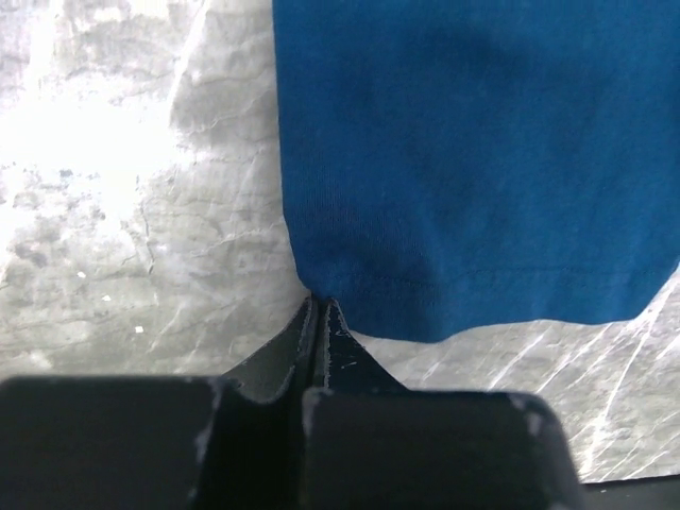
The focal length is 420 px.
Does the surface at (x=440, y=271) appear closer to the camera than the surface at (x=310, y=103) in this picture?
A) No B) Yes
A
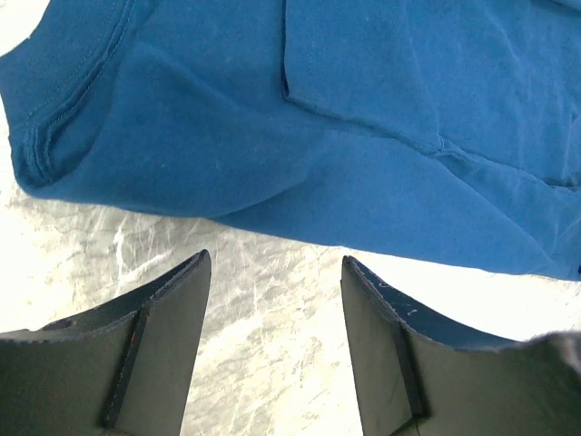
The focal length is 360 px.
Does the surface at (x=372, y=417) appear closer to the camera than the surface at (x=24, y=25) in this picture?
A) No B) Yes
B
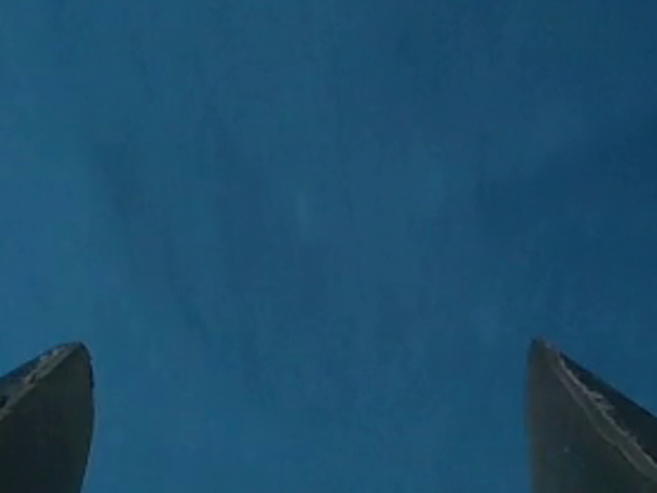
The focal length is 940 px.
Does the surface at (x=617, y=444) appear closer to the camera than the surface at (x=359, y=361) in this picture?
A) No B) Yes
B
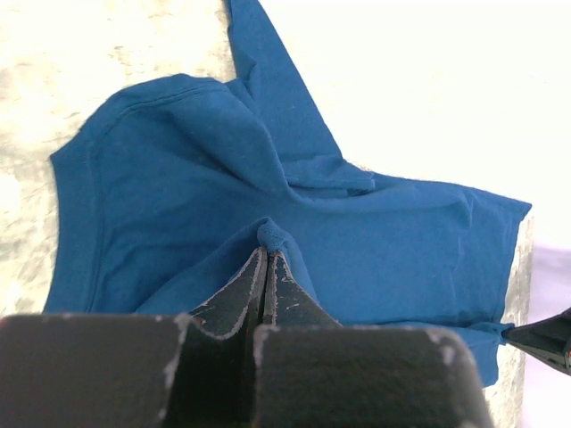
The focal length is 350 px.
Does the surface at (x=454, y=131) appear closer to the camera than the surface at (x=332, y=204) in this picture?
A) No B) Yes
A
